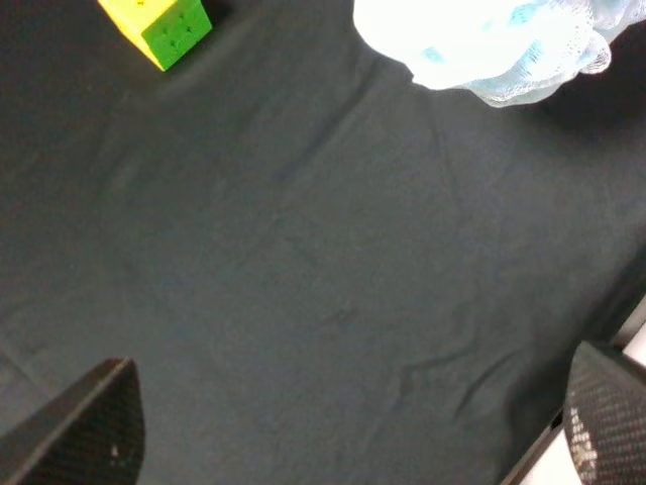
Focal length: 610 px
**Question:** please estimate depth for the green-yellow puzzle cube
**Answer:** 46.8 cm.

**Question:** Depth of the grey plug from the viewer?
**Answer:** No grey plug in view.

